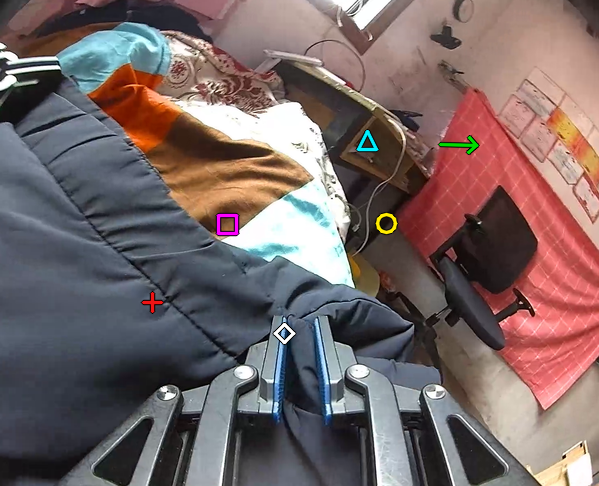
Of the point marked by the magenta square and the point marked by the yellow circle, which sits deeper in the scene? point marked by the yellow circle
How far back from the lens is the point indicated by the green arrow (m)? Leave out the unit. 1.085
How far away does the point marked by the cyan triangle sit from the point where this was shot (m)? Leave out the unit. 0.563
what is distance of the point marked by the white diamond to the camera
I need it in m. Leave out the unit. 0.100
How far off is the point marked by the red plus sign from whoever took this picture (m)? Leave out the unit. 0.094
